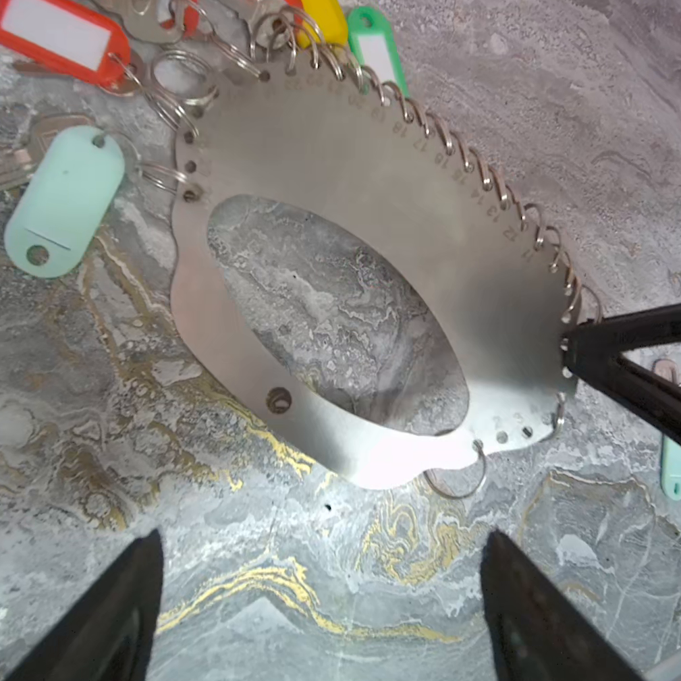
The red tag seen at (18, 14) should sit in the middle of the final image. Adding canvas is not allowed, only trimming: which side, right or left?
Right.
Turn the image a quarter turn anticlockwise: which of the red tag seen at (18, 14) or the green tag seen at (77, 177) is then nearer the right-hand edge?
The green tag.
